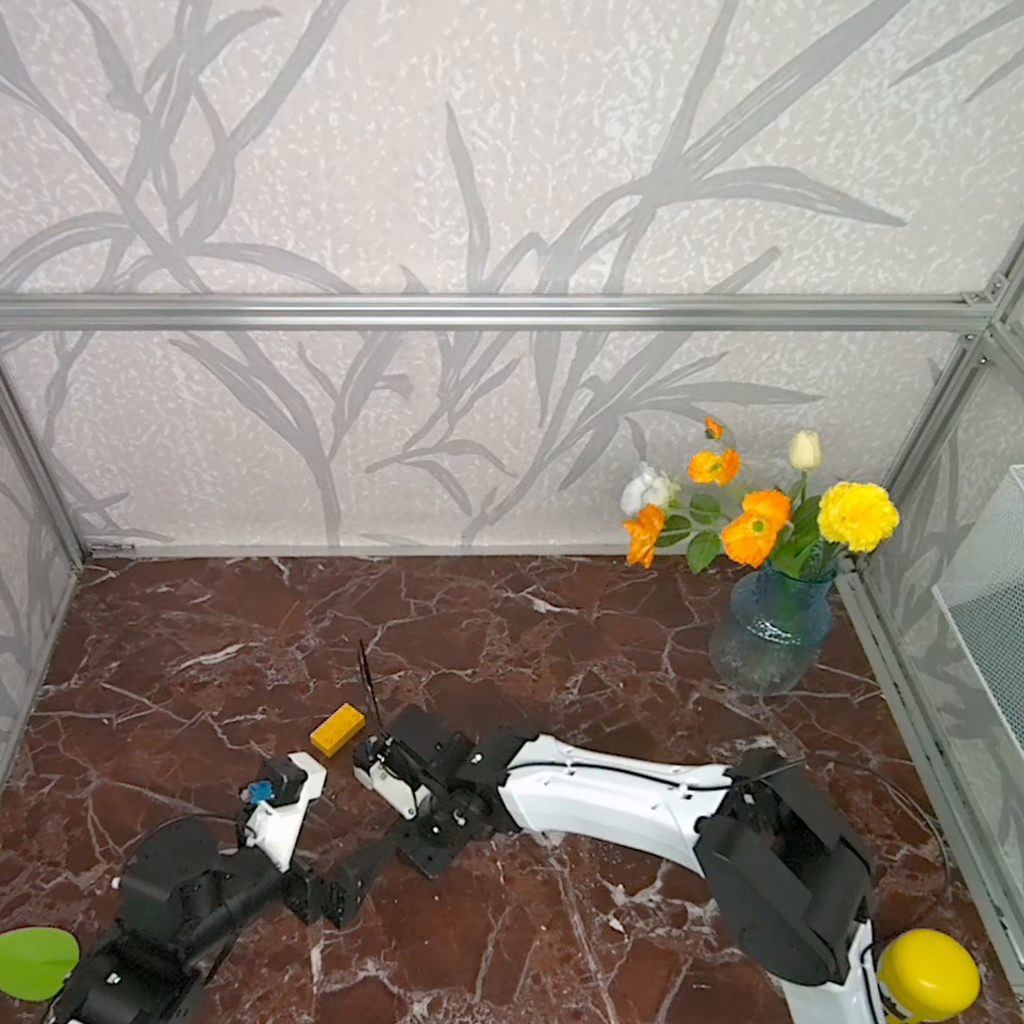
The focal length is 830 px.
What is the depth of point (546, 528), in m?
1.249
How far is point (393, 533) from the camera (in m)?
1.255
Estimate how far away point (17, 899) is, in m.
0.904
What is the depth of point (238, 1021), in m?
0.822
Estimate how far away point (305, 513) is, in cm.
122.5
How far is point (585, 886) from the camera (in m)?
0.909
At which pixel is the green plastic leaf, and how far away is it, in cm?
(8, 958), 85.0 cm
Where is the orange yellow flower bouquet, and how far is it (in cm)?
(801, 530), 88.4 cm
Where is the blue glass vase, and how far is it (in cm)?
(775, 629), 99.0 cm
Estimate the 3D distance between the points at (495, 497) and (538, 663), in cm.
26.2
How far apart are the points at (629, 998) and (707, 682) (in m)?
0.425
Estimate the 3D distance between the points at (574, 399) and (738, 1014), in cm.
74.1
